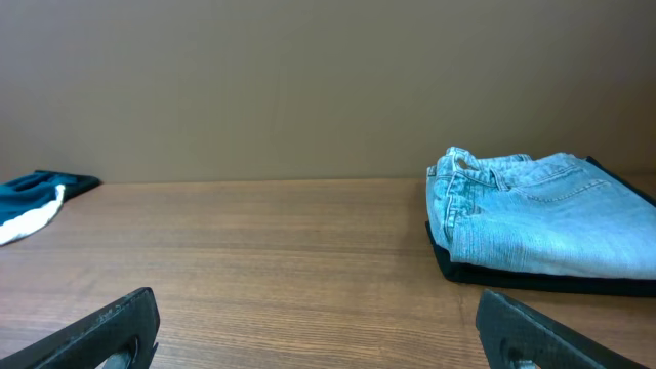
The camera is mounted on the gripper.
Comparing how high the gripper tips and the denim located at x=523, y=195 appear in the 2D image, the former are lower.
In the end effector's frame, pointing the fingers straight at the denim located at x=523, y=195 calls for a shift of 25.4 centimeters to the right and 12.0 centimeters down.
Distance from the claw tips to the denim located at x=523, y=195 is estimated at 41.9 centimeters.
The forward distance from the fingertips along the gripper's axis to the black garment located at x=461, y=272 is 21.5 centimeters.
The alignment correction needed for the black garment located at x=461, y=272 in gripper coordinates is 14.7 centimeters to the right and 16.5 centimeters down.
